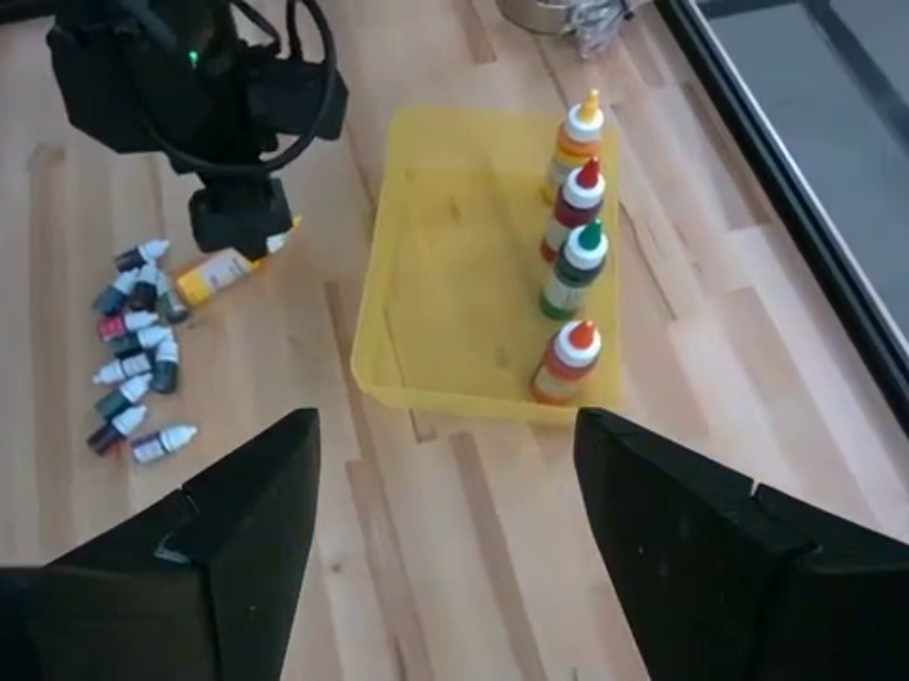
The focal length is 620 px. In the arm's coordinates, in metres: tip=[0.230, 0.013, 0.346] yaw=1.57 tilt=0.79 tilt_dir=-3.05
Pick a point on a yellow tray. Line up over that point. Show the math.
Yellow tray: pixel (453, 331)
Where the gripper would land: (462, 570)
Gap right in the picture ≈ 0.001 m
Gap up in the picture ≈ 0.185 m
Picture right, in the arm's axes = (cos(yaw), sin(yaw)) = (cos(1.57), sin(1.57)) = (0.001, 1.000)
Picture up, in the arm's axes = (-sin(yaw), cos(yaw)) = (-1.000, 0.001)
Move = gap right · picture right + gap up · picture up = 0.001 · (0.001, 1.000) + 0.185 · (-1.000, 0.001) = (-0.185, 0.001) m
New position = tip + move = (0.230, 0.013) + (-0.185, 0.001) = (0.045, 0.014) m
Length of the move = √((-0.185)² + 0.001²) = 0.185 m
Lined up already (within 0.02 m)? 0.185 ≥ 0.02, so no
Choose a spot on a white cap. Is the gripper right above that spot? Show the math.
White cap: pixel (129, 419)
Where the gripper would land: (462, 570)
Gap right in the picture ≈ -0.251 m
Gap up in the picture ≈ 0.109 m
Picture right, in the arm's axes = (cos(yaw), sin(yaw)) = (cos(1.57), sin(1.57)) = (0.001, 1.000)
Picture up, in the arm's axes = (-sin(yaw), cos(yaw)) = (-1.000, 0.001)
Move = gap right · picture right + gap up · picture up = -0.251 · (0.001, 1.000) + 0.109 · (-1.000, 0.001) = (-0.109, -0.251) m
New position = tip + move = (0.230, 0.013) + (-0.109, -0.251) = (0.121, -0.238) m
Length of the move = √((-0.109)² + (-0.251)²) = 0.274 m
Lined up (within 0.02 m)? 0.274 ≥ 0.02, so no
